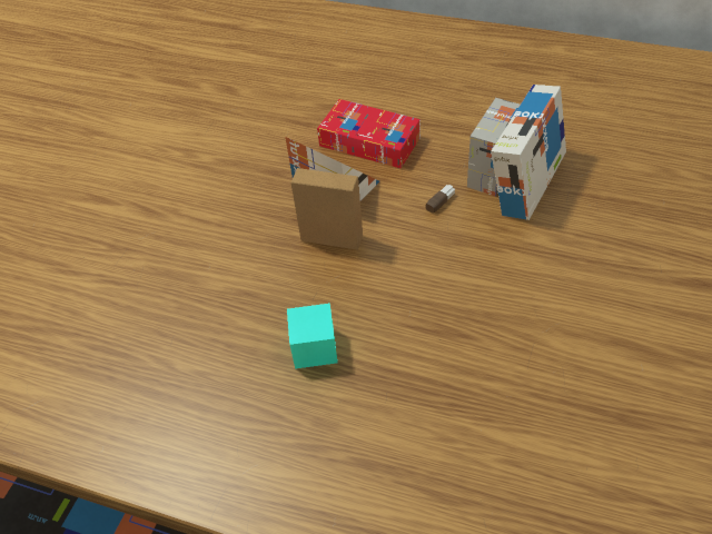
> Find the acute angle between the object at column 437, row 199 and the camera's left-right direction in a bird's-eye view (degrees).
48°
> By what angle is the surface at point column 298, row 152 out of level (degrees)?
90°
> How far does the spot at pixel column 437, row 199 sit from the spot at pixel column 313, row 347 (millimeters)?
250 mm
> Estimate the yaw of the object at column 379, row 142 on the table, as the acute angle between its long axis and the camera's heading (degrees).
60°
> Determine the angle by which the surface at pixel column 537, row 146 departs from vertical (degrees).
13°
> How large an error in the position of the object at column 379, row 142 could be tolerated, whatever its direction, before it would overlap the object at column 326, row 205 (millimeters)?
115 mm
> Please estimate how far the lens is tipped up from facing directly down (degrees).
40°
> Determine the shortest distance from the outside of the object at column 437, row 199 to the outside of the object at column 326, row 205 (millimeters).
80 mm
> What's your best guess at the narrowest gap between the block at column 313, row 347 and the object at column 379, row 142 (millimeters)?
245 mm
